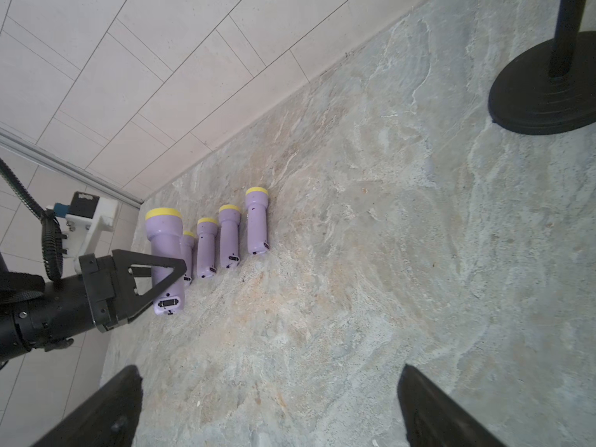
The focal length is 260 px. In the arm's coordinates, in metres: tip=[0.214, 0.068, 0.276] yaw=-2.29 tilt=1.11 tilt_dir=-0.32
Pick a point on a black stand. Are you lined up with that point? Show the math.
Black stand: pixel (570, 80)
Spot straight below the gripper: (421, 383)
Gap right in the picture: about 0.215 m
Gap up in the picture: about 0.268 m
Picture right, in the arm's axes = (cos(yaw), sin(yaw)) = (cos(-2.29), sin(-2.29)) = (-0.659, -0.752)
Picture up, in the arm's axes = (-sin(yaw), cos(yaw)) = (0.752, -0.659)
Move = gap right * picture right + gap up * picture up = 0.215 * (-0.659, -0.752) + 0.268 * (0.752, -0.659) = (0.060, -0.338) m
New position = tip + move = (0.214, 0.068) + (0.060, -0.338) = (0.274, -0.270) m
Length of the move = sqrt(0.060^2 + (-0.338)^2) = 0.343 m
Lined up (within 0.02 m)? 0.343 >= 0.02, so no
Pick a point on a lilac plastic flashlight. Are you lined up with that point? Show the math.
Lilac plastic flashlight: pixel (258, 200)
Spot straight below the gripper: (421, 383)
Gap right in the picture: about -0.210 m
Gap up in the picture: about 0.290 m
Picture right, in the arm's axes = (cos(yaw), sin(yaw)) = (cos(-2.29), sin(-2.29)) = (-0.659, -0.752)
Picture up, in the arm's axes = (-sin(yaw), cos(yaw)) = (0.752, -0.659)
Move = gap right * picture right + gap up * picture up = -0.210 * (-0.659, -0.752) + 0.290 * (0.752, -0.659) = (0.356, -0.033) m
New position = tip + move = (0.214, 0.068) + (0.356, -0.033) = (0.570, 0.035) m
Length of the move = sqrt(0.356^2 + (-0.033)^2) = 0.358 m
Lined up (within 0.02 m)? 0.358 >= 0.02, so no
